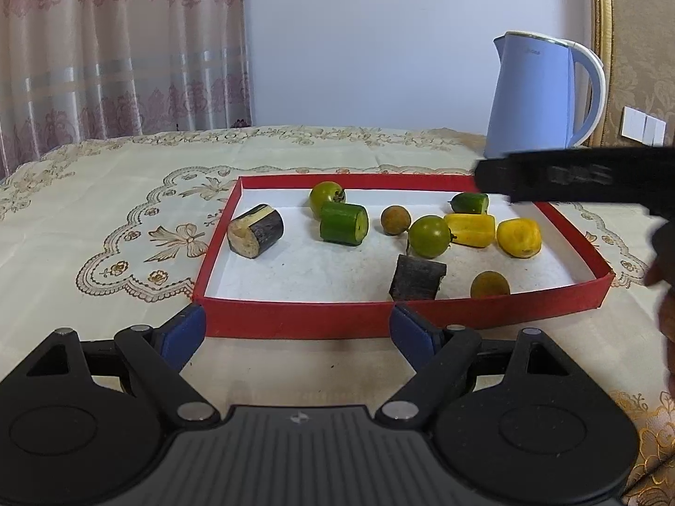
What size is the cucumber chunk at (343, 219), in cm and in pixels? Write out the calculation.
Actual size ≈ 3.2 cm
Edges: (341, 243), (346, 203)
Size in pixels = sqrt((346 - 341)^2 + (243 - 203)^2) = 40 px
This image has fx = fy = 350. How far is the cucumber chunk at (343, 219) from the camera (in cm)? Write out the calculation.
Distance from the camera = focal length * actual size / size in pixels = 350 * 3.2 / 40 = 28.0 cm
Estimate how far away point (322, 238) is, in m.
0.30
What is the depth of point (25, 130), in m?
0.68
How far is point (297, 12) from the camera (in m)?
1.12
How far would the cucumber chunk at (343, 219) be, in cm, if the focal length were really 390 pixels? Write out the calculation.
Distance from the camera = focal length * actual size / size in pixels = 390 * 3.2 / 40 = 31.2 cm
